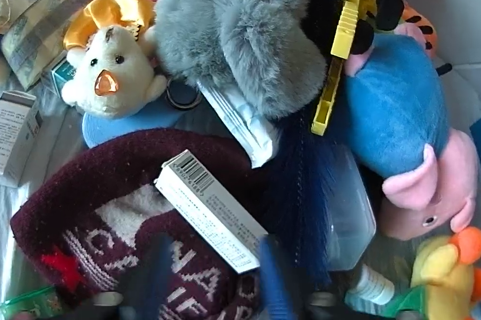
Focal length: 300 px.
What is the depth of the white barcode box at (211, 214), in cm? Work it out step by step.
Physical size: about 2.7 cm
Opposite edges: (195, 230), (232, 195)
Size in the image = sqrt((232 - 195)^2 + (230 - 195)^2) = 51 px
Depth = focal length * physical size / size in the image = 300 * 2.7 / 51 = 15.9 cm
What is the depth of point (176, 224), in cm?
16.9
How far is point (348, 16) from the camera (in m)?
0.140
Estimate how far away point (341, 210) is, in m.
0.173
